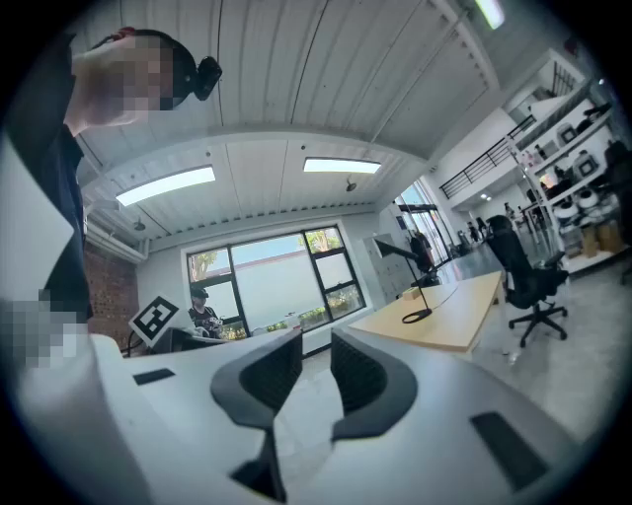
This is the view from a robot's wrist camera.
camera range to point (360,237)	3.53 m
point (304,213) depth from viewpoint	3.14 m
point (304,213) distance from point (305,176)	1.03 m
range to point (385,236)	3.20 m
point (426,329) depth from viewpoint	0.63 m
closer to viewer point (401,200) vs point (305,176)	Point (305,176)
